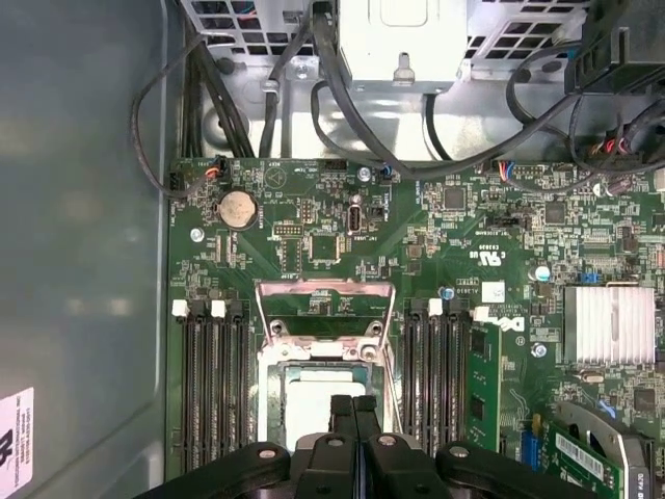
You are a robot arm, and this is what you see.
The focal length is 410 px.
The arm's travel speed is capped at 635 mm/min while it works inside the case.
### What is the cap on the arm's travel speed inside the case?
The arm's travel speed is capped at 635 mm/min.

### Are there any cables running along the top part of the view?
Yes, several

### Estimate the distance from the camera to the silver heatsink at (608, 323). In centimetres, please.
22.3

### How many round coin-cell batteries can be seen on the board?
One

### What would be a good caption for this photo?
A black gripper reaches toward the processor socket on a green circuit board inside a metal computer case.

